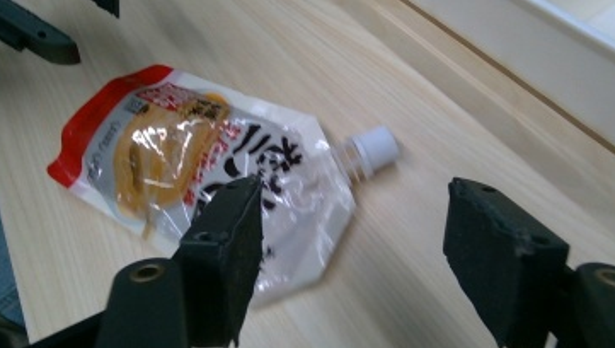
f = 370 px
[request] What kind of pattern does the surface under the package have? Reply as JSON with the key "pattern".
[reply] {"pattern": "wood grain"}
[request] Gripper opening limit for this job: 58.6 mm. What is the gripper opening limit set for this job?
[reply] The gripper opening limit for this job is 58.6 mm.
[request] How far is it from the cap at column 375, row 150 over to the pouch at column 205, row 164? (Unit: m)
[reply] Approx. 0.079 m.
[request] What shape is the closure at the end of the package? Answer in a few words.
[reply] A short cylinder
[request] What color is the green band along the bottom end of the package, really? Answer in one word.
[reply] Red
